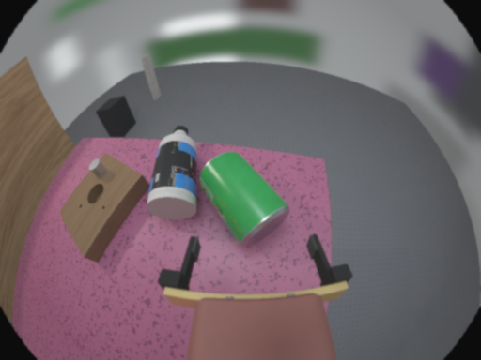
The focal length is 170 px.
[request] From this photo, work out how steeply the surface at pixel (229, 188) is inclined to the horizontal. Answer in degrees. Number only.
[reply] 25
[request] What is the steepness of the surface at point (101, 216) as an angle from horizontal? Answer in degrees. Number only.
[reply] 0
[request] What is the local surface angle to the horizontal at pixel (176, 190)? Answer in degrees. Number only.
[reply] 30
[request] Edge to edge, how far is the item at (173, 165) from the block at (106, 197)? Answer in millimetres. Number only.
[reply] 26
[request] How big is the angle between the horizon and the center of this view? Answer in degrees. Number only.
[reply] 54
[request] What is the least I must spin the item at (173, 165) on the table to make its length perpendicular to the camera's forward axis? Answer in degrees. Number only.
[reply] 82
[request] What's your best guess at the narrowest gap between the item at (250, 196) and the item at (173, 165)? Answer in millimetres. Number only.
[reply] 7
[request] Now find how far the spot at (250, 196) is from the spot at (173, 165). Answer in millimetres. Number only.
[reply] 114
